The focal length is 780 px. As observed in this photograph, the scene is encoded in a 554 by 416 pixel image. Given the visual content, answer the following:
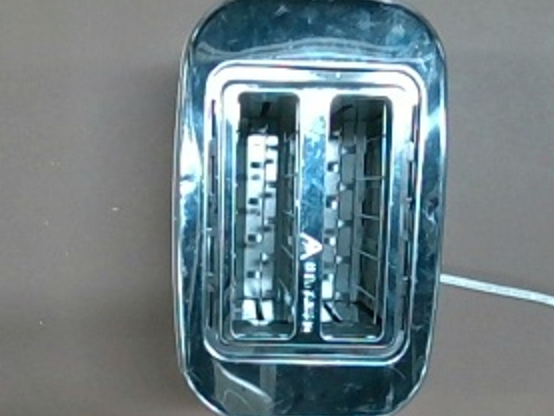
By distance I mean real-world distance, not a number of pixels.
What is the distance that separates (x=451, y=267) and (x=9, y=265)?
355 millimetres

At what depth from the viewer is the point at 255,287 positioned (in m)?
0.460

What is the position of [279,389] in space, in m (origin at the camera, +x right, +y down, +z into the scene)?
(0.001, 0.106, 0.445)

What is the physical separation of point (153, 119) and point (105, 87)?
4.4 cm

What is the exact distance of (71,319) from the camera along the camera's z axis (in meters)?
0.616

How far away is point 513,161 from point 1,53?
409mm

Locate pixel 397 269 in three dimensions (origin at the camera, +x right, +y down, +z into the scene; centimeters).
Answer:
(6.9, 3.6, 45.0)

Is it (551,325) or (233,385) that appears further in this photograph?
(551,325)

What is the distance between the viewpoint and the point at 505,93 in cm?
63.1

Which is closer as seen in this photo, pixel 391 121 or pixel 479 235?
pixel 391 121

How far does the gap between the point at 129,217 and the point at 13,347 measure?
0.142 metres

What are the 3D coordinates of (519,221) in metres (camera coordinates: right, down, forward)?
(0.195, 0.012, 0.633)

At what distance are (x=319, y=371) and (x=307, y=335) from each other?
0.022m

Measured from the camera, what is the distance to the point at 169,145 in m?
0.618

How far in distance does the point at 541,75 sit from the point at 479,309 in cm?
19.1

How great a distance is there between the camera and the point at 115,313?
2.027 feet

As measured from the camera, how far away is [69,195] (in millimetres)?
614

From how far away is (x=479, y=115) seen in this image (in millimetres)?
630

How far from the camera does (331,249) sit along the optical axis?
0.463 metres

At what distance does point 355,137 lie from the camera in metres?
0.464
